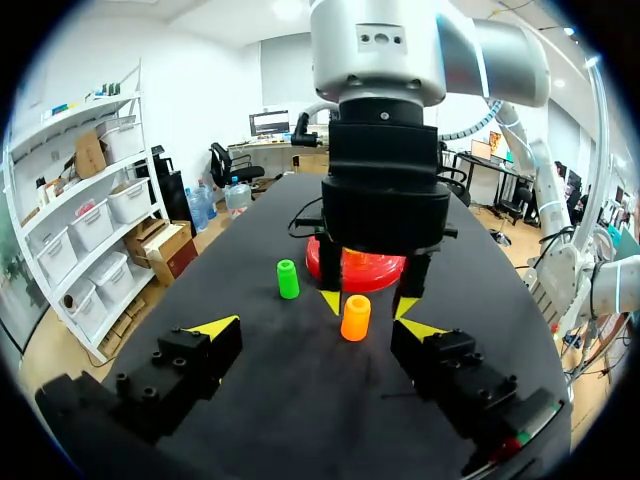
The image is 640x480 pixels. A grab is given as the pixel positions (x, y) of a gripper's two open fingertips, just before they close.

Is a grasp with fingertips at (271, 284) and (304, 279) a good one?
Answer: Yes

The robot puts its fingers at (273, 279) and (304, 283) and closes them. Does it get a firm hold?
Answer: Yes

